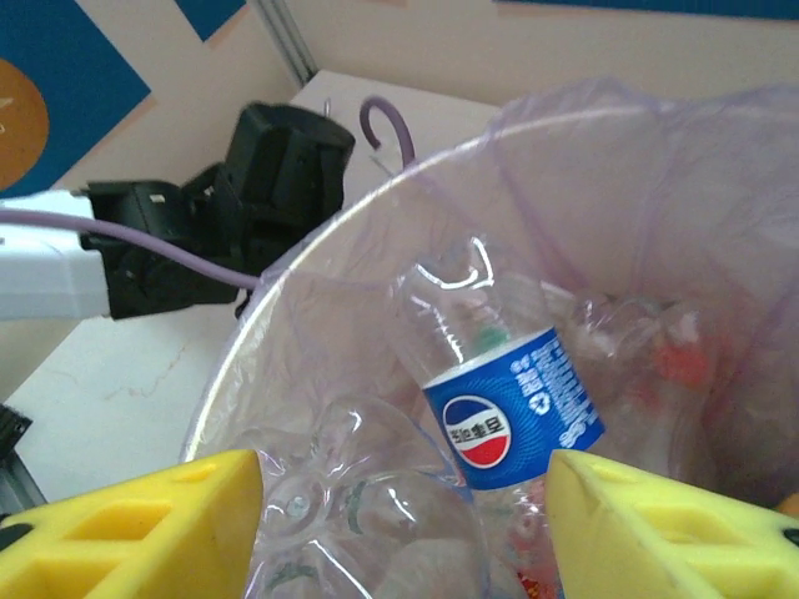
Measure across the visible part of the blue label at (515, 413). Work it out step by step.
Physical size ≈ 5.2 cm
Edges: (450, 445), (580, 383)
Size in pixels = √((580 - 450)² + (445 - 383)²) = 144 px
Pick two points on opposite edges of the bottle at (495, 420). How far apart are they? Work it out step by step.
Physical size ≈ 5.3 cm
Edges: (448, 443), (578, 381)
Size in pixels = √((578 - 448)² + (443 - 381)²) = 144 px
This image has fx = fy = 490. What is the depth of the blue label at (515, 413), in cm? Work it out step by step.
Depth = focal length · physical size / size in pixels = 490 · 5.2 / 144 = 17.7 cm
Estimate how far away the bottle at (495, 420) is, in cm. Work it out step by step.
Depth = focal length · physical size / size in pixels = 490 · 5.3 / 144 = 18.0 cm
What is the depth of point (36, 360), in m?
0.71
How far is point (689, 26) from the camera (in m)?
0.44
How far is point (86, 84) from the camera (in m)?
0.63
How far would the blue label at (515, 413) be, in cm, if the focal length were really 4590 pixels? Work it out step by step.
Depth = focal length · physical size / size in pixels = 4590 · 5.2 / 144 = 165.8 cm
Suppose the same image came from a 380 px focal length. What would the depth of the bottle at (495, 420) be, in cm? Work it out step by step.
Depth = focal length · physical size / size in pixels = 380 · 5.3 / 144 = 14.0 cm
